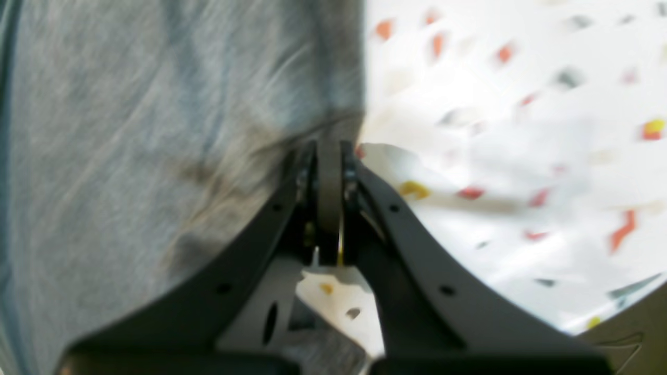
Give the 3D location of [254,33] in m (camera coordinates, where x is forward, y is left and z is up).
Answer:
(0.132, 0.037, 0.072)

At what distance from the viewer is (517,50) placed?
0.116 metres

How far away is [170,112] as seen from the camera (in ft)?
0.494

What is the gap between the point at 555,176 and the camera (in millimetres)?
124

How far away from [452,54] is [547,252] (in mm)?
100

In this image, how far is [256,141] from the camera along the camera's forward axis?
14.2 centimetres

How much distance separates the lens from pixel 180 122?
5.93 inches

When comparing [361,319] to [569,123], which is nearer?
[569,123]

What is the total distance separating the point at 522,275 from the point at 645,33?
4.26 inches

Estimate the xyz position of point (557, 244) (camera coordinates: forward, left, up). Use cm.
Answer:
(13.0, -10.2, -2.6)

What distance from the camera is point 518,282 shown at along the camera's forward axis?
0.453 feet

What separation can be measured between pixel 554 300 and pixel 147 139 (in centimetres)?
22.5

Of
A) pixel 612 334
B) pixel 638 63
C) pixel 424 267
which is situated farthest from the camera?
pixel 612 334

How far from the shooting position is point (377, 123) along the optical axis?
0.136 metres

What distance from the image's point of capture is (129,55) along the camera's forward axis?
14.7cm

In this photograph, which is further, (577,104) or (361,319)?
(361,319)

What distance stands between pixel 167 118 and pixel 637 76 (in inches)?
8.29
